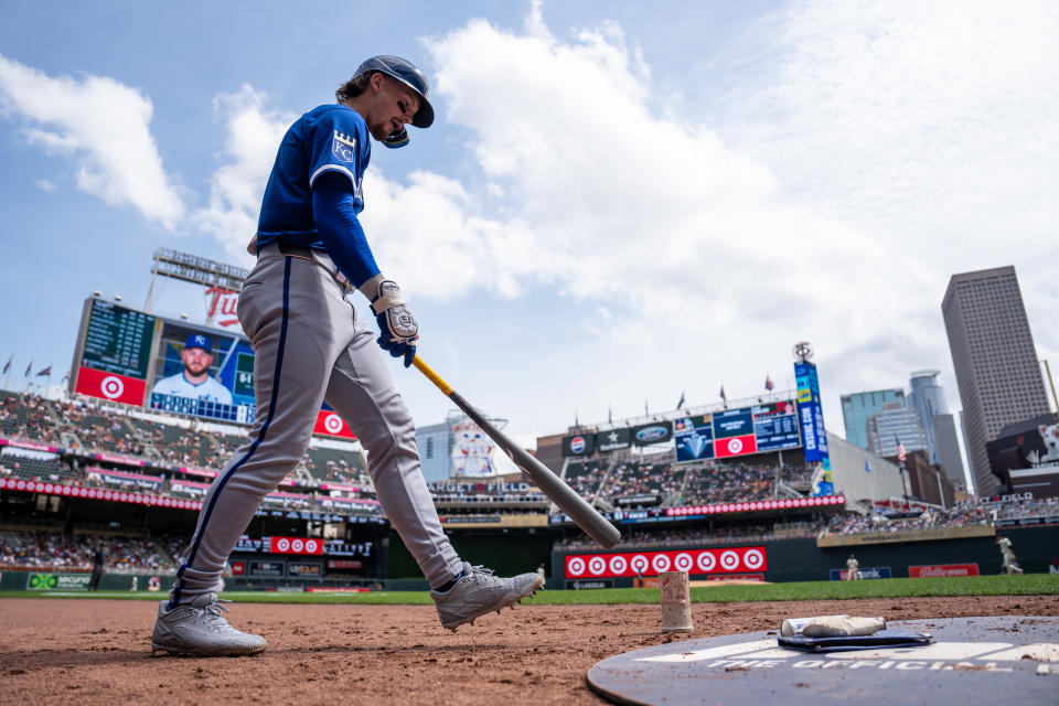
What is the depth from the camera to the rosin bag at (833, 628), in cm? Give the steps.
Opposite edges: (779, 629), (885, 623)
Real size parallel to the image plane ≈ 39.9 cm
Size in the image = √((885 − 779)² + (629 − 623)²) = 106 px
Focal length ≈ 670 px
Depth = focal length × real size / size in the image = 670 × 39.9 / 106 = 252.2 cm
